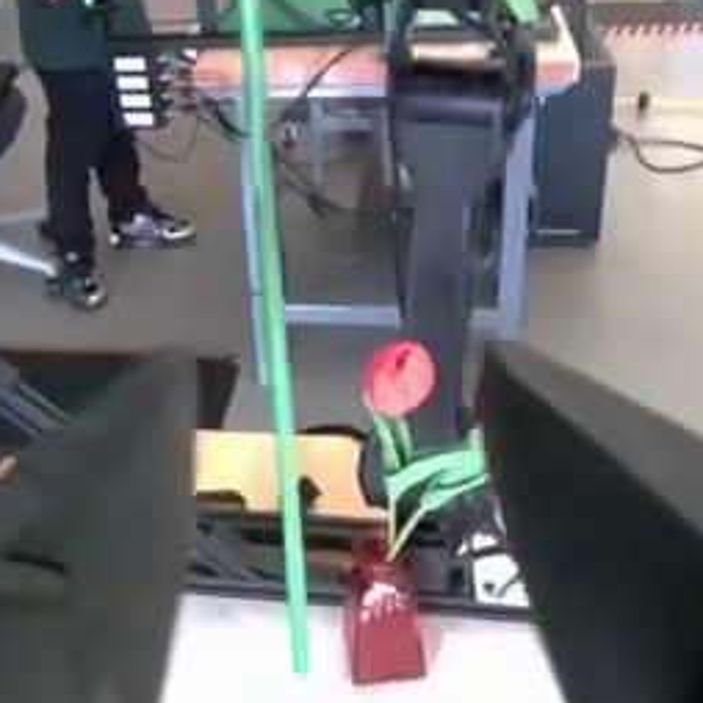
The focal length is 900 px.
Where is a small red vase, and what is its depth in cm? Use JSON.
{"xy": [386, 646], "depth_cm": 62.2}
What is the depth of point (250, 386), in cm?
219.2
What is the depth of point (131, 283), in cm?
268.2
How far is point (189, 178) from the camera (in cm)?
326.6
